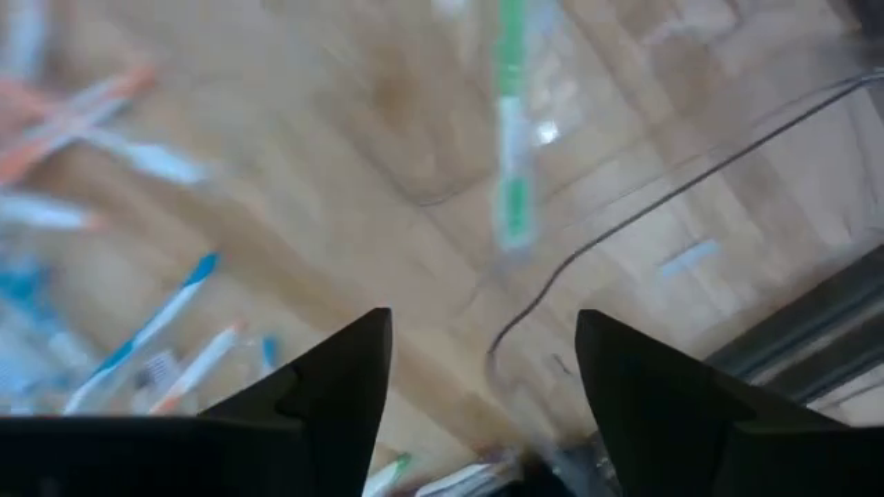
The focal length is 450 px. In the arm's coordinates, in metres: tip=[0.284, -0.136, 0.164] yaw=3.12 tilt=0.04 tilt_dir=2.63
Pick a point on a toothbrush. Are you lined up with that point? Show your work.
Toothbrush: at (195, 282)
Where the gripper would land: (451, 177)
Offset right in the picture ≈ -0.163 m
Offset up in the picture ≈ -0.066 m
Picture right, in the arm's axes = (cos(yaw), sin(yaw)) = (cos(3.12), sin(3.12)) = (-1.000, 0.022)
Picture up, in the arm's axes = (-sin(yaw), cos(yaw)) = (-0.022, -1.000)
Move = offset right · picture right + offset up · picture up = -0.163 · (-1.000, 0.022) + (-0.066) · (-0.022, -1.000) = (0.164, 0.062) m
Goal = tip + move = (0.284, -0.136) + (0.164, 0.062) = (0.448, -0.074) m
Distance to move = √(0.164² + 0.062²) = 0.175 m
Lined up (within 0.02 m)? 0.175 ≥ 0.02, so no
